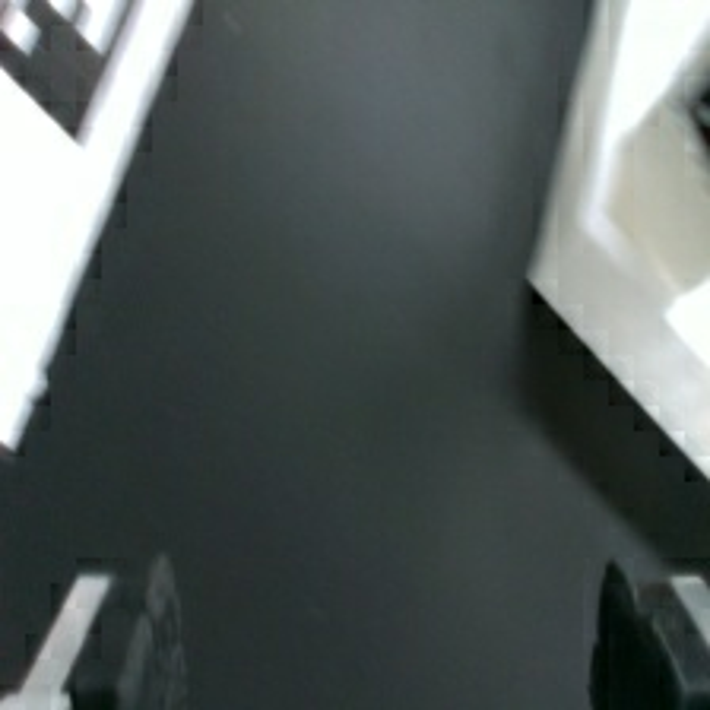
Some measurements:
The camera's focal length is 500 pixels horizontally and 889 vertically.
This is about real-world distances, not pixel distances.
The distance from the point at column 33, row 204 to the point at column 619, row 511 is 191 millimetres.
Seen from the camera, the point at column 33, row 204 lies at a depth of 149 millimetres.
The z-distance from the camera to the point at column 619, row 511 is 165 millimetres.
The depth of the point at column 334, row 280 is 161 millimetres.
